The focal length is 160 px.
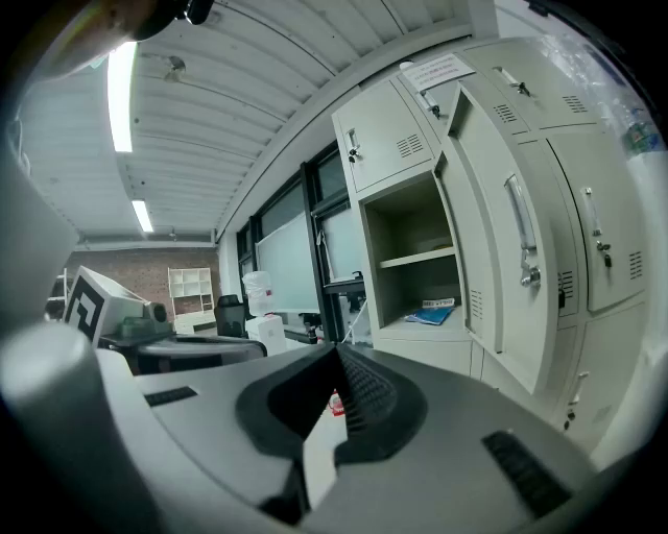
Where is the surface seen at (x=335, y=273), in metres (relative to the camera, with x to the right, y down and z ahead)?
(-0.014, 0.067, 1.603)

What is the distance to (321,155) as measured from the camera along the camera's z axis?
1657 millimetres

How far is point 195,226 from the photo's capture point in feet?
9.903

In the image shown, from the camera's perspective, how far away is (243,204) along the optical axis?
2431 mm

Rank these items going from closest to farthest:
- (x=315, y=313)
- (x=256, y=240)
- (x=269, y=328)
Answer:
(x=269, y=328) < (x=315, y=313) < (x=256, y=240)

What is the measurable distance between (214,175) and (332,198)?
196.9cm

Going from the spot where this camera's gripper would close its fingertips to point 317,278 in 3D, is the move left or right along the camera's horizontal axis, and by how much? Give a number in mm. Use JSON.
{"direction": "left", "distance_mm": 191}

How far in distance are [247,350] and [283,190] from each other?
2.467m

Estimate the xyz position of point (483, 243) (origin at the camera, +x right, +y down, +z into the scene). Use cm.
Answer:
(25.0, -4.0, 21.1)

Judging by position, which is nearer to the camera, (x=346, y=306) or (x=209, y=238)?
(x=346, y=306)

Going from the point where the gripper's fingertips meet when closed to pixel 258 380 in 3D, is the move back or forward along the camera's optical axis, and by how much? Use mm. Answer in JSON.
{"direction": "back", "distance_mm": 55}

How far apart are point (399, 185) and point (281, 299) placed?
2.238 m

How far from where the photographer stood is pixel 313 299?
179.3 centimetres

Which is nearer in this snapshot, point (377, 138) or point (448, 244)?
point (377, 138)

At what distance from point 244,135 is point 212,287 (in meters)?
3.607

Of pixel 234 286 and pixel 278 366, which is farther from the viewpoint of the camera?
pixel 234 286

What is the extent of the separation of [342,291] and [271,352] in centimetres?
92.1

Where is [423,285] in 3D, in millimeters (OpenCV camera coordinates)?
(444, 93, 753)

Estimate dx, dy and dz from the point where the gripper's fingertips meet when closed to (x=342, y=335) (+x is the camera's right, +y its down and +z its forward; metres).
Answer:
(0.074, 0.721, 1.607)

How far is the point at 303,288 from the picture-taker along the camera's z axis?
1.899 m

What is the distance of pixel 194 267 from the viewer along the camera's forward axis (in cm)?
322.1

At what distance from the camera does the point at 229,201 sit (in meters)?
2.609

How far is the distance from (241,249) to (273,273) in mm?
1581

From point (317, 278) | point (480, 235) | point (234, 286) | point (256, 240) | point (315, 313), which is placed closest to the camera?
point (480, 235)

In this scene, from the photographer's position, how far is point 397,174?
407 mm

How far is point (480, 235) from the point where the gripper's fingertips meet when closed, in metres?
0.299

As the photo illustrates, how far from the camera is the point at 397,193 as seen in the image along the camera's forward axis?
46.2cm
